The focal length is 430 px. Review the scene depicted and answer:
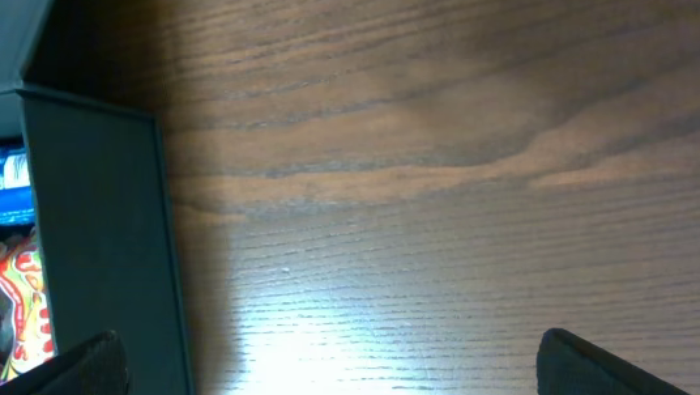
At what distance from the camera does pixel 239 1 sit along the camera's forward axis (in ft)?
0.723

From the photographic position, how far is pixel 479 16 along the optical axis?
0.196 metres

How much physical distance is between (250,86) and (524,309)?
0.173 m

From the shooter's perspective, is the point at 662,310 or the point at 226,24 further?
the point at 226,24

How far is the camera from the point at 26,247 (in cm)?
21.9

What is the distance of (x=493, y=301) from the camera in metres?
0.201

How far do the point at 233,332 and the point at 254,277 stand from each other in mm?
35

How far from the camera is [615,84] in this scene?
0.608 ft

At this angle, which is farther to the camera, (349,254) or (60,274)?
(349,254)

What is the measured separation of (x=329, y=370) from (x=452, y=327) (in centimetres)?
6.8

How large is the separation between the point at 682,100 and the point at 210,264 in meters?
0.232

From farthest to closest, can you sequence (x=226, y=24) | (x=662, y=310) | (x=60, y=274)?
1. (x=226, y=24)
2. (x=662, y=310)
3. (x=60, y=274)

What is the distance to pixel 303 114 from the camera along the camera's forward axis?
0.216m

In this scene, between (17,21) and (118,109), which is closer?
(17,21)

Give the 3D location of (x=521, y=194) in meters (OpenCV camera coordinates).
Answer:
(0.077, -0.001, 0.195)

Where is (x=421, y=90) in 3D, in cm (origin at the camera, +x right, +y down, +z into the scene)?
(3.3, -5.0, 20.3)

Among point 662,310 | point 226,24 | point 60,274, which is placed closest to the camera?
point 60,274

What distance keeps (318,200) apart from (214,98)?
0.261ft

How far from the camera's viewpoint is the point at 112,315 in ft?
0.616

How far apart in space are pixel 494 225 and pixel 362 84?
9.1 centimetres

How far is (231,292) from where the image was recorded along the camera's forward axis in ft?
0.755

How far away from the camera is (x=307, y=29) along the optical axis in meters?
0.213

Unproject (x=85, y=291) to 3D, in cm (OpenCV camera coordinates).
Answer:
(-11.4, 4.0, 17.5)
